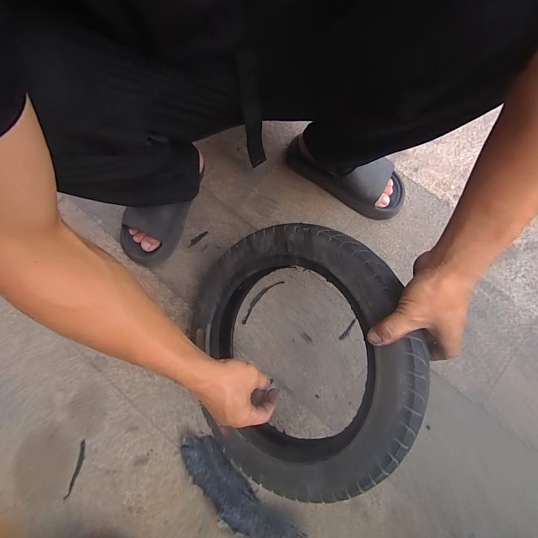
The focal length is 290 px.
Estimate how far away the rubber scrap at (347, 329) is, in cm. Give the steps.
Endpoints: (356, 319), (339, 340)
Physical span ≈ 5.1 cm
Span in the image = √((356 − 339)² + (340 − 319)²) = 27 px
Distance from the camera = focal length × physical span ÷ span in the image = 290 × 5.1 ÷ 27 = 54.8 cm
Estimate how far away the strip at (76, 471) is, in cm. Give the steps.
Endpoints: (84, 439), (66, 499)
Physical span ≈ 10.8 cm
Span in the image = √((84 − 66)² + (499 − 439)²) = 63 px
Distance from the camera = focal length × physical span ÷ span in the image = 290 × 10.8 ÷ 63 = 49.7 cm
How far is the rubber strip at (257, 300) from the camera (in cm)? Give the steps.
Endpoints: (282, 280), (241, 324)
Physical span ≈ 11.7 cm
Span in the image = √((282 − 241)² + (324 − 280)²) = 60 px
Distance from the camera = focal length × physical span ÷ span in the image = 290 × 11.7 ÷ 60 = 56.5 cm
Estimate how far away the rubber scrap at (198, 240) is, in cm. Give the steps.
Endpoints: (188, 245), (208, 232)
Physical span ≈ 4.9 cm
Span in the image = √((208 − 188)² + (245 − 232)²) = 24 px
Distance from the camera = focal length × physical span ÷ span in the image = 290 × 4.9 ÷ 24 = 59.2 cm
